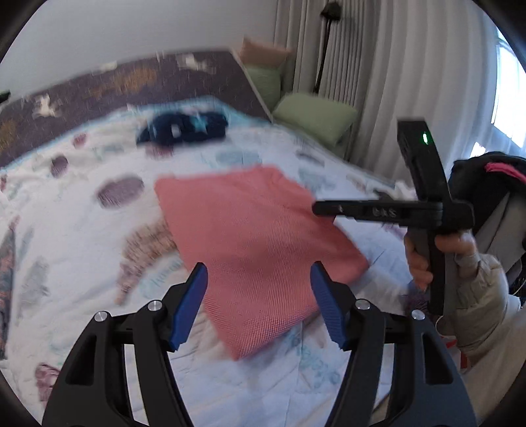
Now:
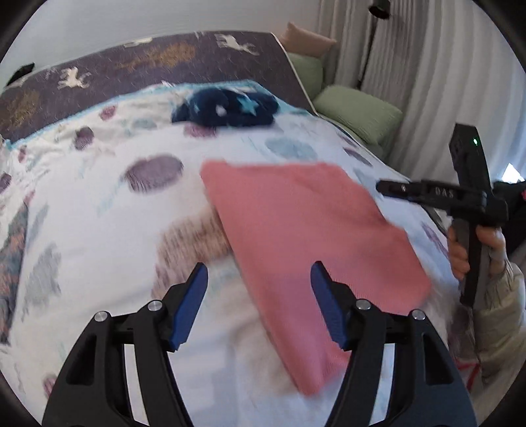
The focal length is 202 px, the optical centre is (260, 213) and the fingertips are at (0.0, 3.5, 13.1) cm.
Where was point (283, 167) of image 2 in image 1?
[225, 175]
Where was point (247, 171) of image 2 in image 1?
[192, 182]
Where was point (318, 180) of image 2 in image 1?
[253, 181]
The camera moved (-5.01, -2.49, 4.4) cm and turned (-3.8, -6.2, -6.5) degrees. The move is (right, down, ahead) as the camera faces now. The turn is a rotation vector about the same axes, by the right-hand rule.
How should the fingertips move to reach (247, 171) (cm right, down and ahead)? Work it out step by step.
Same point in image 1: (192, 182)
Lens distortion: too large to triangulate
Depth ≈ 25.5 cm
Right of the camera = (x − centre x) × depth ÷ focal length = (247 − 260) × 25.5 ÷ 202 = -1.6 cm
Down from the camera = (y − centre y) × depth ÷ focal length = (171 − 213) × 25.5 ÷ 202 = -5.3 cm
From the fingertips = (right, down, depth) − fingertips = (-1.6, -5.3, 25.5) − (0.0, 3.5, 13.1) = (-1.6, -8.8, 12.4) cm
Between the fingers? no
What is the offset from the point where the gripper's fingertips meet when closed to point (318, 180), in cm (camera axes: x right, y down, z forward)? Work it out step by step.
Same point in image 1: (253, 181)
Lens distortion: small
Corrected for the turn = (253, 181) rotated by (3.8, 6.2, 6.5) degrees = (279, 168)
Parallax in x = 279 − 318 = -39 px
Pixels from centre = 279 − 260 = 19 px
Depth = (focal length × move right − pixels from centre × move ahead) ÷ parallax = (202 × (-5.01) − 19 × 4.4) ÷ (-39) = (-1012.02 − 83.6) ÷ (-39) = -1095.62 ÷ (-39) = 28.1 cm
Right of the camera ≈ 8.5 cm
Down from the camera ≈ -4.8 cm
From the fingertips = (right, down, depth) − fingertips = (8.5, -4.8, 28.1) − (0.0, 3.5, 13.1) = (8.5, -8.3, 15.0) cm
Between the fingers? no
